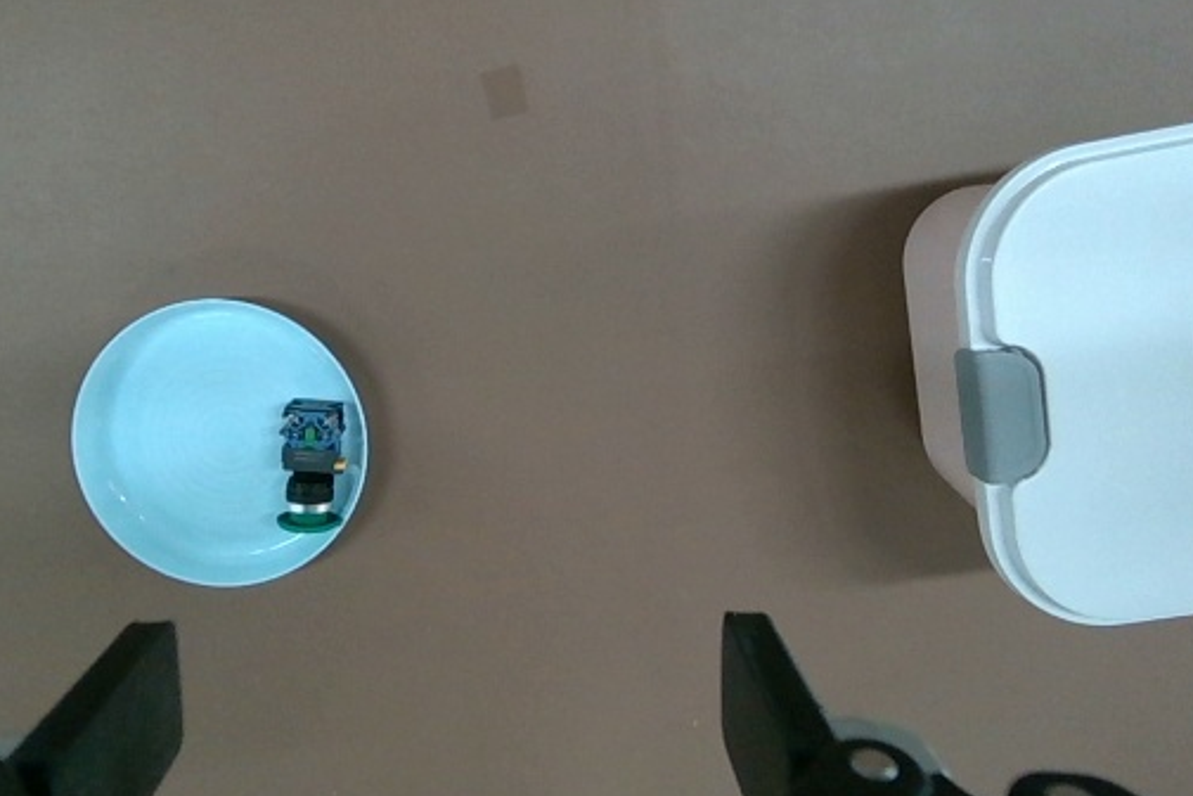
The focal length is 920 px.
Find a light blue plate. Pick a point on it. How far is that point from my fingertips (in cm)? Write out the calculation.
Where the fingertips would meet: pixel (456, 631), depth ≈ 16.4 cm
Light blue plate: pixel (183, 399), depth ≈ 58.2 cm
Ahead = object depth − fingertip depth = 58.2 − 16.4 = 41.8 cm
Right of the fingertips ≈ -20.0 cm
Down from the fingertips ≈ 1.0 cm
Straight-line distance = √(ahead² + right² + down²) = √(41.8² + (-20.0)² + 1.0²) = 46.3 cm
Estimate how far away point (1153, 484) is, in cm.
42.7
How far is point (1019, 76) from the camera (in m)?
0.56
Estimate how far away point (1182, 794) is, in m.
0.61
